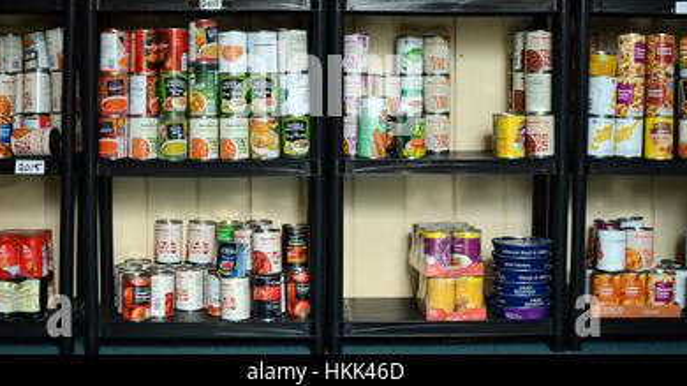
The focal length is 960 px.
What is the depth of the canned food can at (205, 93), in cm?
335.4
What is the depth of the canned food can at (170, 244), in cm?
352.4
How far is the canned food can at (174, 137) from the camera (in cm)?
336.5
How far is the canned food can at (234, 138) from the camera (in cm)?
334.2
